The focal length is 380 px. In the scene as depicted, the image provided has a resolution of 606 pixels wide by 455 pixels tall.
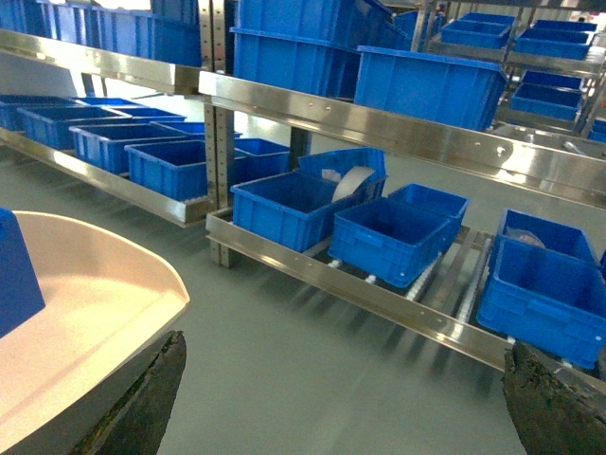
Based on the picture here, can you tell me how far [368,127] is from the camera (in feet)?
3.462

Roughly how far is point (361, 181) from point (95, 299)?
1.476 meters

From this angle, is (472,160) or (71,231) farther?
(472,160)

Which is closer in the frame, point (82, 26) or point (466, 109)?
point (466, 109)

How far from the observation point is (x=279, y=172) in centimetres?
222.6

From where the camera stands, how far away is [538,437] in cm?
8.6

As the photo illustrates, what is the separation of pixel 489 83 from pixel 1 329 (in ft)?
3.328

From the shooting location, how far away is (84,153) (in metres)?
1.941

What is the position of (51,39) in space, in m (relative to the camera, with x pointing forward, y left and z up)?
(1.672, 1.144, 0.867)

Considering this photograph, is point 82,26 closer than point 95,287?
No

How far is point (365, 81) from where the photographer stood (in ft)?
3.382

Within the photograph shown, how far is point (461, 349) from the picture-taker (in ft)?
3.828

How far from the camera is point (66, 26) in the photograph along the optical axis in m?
1.624

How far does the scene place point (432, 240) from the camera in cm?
138.9

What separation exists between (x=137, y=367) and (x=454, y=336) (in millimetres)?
1192

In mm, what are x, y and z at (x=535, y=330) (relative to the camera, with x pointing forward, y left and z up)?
(1107, -662, -280)

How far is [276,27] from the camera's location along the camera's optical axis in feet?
3.713

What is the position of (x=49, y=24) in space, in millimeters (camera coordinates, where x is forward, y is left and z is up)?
(1685, 1161, 941)

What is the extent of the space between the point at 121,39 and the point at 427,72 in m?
1.186

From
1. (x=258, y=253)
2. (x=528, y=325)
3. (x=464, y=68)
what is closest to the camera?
(x=464, y=68)

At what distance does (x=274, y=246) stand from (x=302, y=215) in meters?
0.180

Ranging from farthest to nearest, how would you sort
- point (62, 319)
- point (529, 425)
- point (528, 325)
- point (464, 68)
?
point (528, 325) > point (464, 68) > point (62, 319) > point (529, 425)

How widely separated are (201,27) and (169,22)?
0.124 metres
